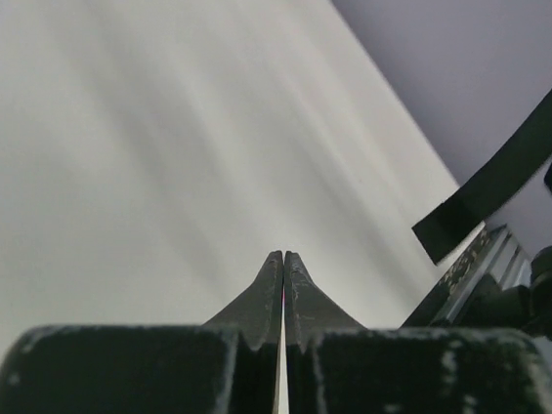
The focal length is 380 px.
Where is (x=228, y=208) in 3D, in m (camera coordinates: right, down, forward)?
(-0.040, 0.001, 0.322)

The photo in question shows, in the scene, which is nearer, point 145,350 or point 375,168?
point 145,350

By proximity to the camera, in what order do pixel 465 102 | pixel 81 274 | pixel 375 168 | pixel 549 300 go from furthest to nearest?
1. pixel 465 102
2. pixel 375 168
3. pixel 549 300
4. pixel 81 274

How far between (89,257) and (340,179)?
29.2cm

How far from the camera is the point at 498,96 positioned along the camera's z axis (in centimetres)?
64.4

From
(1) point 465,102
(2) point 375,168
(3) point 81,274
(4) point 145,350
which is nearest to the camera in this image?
(4) point 145,350

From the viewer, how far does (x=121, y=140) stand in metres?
0.29

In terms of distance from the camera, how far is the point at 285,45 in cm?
53.9

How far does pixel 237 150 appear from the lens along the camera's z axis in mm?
367

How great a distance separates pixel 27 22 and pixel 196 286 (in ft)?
0.79

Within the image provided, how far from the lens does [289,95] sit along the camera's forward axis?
1.560 ft

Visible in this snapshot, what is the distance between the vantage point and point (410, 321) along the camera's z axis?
0.39 metres

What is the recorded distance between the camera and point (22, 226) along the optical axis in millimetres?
225

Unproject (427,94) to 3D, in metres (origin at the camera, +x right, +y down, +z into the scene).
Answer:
(0.287, -0.214, 0.712)

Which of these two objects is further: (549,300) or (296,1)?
(296,1)

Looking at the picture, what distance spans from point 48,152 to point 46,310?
0.354 feet

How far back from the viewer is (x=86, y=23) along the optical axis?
33.6 cm

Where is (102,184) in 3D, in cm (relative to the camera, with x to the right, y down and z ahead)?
(-12.0, -1.6, 26.7)

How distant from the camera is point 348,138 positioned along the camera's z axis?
0.51 metres

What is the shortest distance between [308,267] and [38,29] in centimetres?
29.0

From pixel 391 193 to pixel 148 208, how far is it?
13.22 inches

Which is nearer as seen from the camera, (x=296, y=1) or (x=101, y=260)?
(x=101, y=260)

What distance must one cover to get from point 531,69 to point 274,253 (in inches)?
26.42
